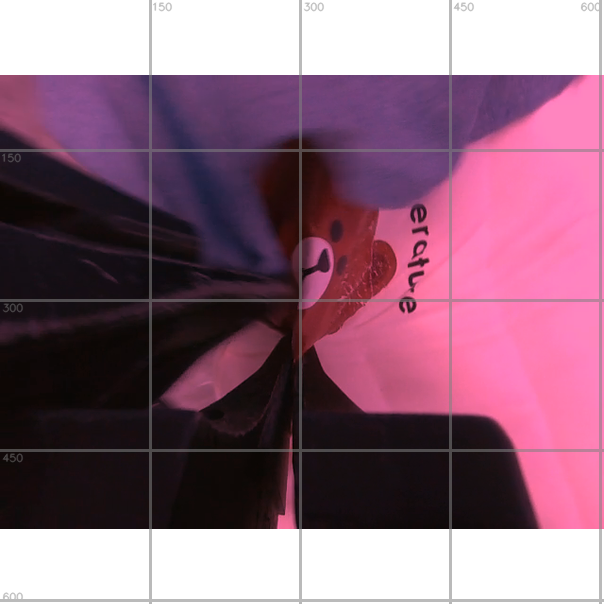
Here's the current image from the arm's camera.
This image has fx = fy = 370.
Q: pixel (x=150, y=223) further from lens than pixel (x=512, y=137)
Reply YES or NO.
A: NO
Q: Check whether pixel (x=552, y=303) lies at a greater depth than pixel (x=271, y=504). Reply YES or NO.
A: YES
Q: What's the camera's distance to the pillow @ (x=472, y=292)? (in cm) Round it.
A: 20
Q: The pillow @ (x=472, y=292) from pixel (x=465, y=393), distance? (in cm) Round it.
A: 6
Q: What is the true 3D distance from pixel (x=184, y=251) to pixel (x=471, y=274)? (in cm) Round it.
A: 17
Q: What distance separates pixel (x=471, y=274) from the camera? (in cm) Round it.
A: 20
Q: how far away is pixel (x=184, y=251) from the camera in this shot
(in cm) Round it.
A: 7
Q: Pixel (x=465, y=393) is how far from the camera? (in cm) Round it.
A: 21
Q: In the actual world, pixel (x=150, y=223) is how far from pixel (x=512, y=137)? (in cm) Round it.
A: 19
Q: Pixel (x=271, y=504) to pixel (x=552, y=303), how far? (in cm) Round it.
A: 19
